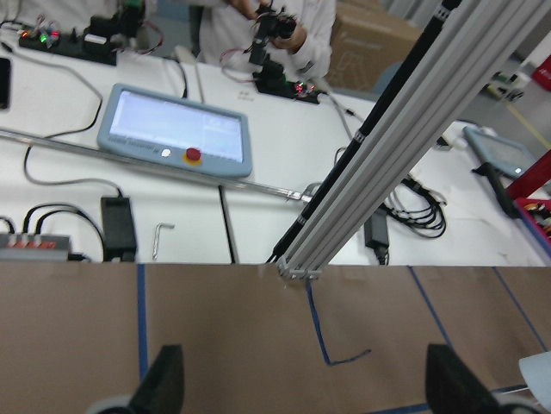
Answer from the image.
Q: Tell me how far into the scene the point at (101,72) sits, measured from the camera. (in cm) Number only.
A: 88.8
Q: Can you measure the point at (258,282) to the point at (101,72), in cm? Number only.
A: 62.4
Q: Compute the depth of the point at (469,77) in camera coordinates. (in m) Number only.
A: 0.367
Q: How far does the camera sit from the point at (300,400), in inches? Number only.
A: 20.1
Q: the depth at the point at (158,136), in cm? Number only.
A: 78.1
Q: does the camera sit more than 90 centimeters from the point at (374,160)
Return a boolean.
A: False
